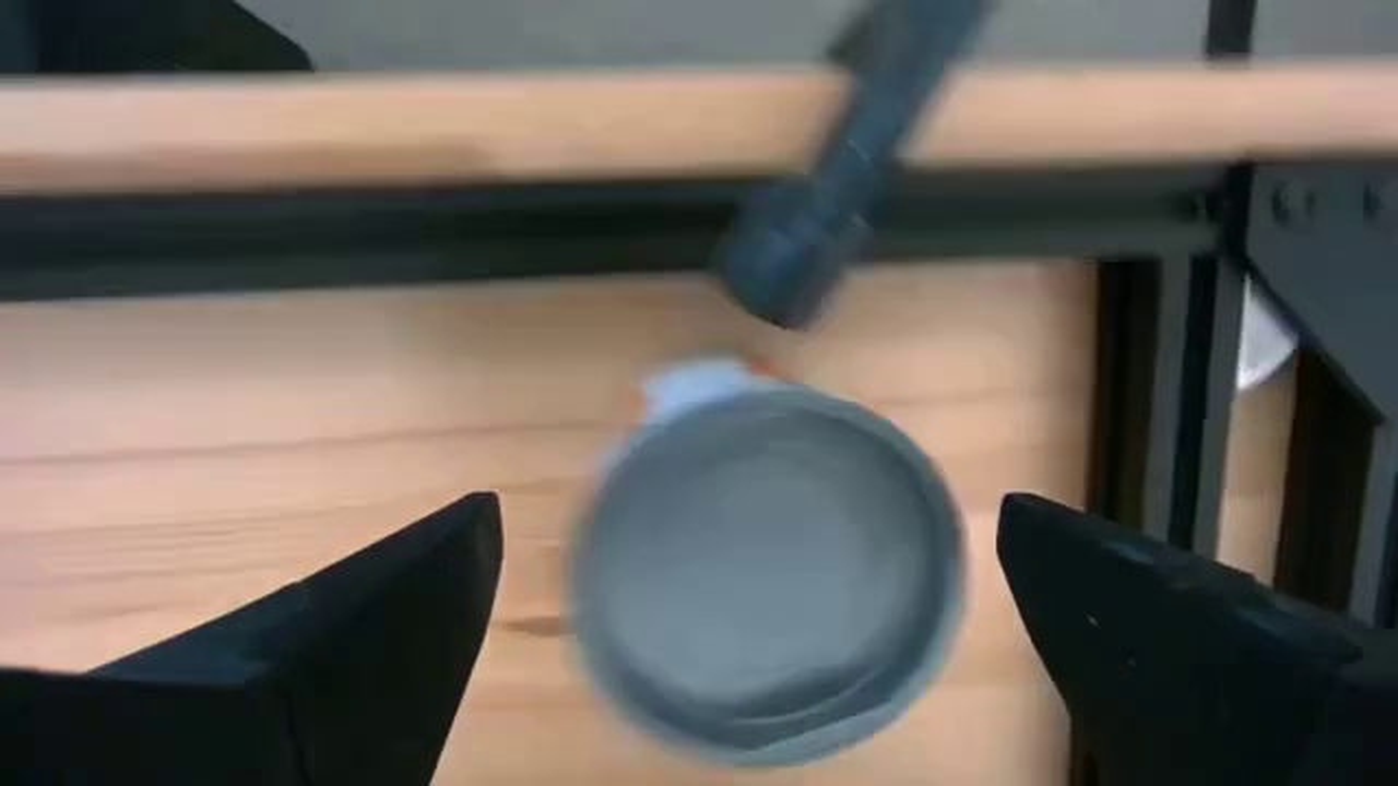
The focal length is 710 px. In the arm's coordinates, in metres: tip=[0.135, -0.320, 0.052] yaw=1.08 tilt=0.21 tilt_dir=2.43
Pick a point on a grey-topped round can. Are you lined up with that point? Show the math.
Grey-topped round can: at (763, 573)
Spot straight below the gripper: (748, 487)
Gap right in the picture ≈ 0.003 m
Gap up in the picture ≈ -0.016 m
Picture right, in the arm's axes = (cos(yaw), sin(yaw)) = (cos(1.08), sin(1.08)) = (0.471, 0.882)
Picture up, in the arm's axes = (-sin(yaw), cos(yaw)) = (-0.882, 0.471)
Move = gap right · picture right + gap up · picture up = 0.003 · (0.471, 0.882) + (-0.016) · (-0.882, 0.471) = (0.016, -0.005) m
Target = tip + move = (0.135, -0.320) + (0.016, -0.005) = (0.151, -0.325) m
Length of the move = √(0.016² + (-0.005)²) = 0.017 m
Lined up (within 0.02 m)? 0.017 < 0.02, so yes
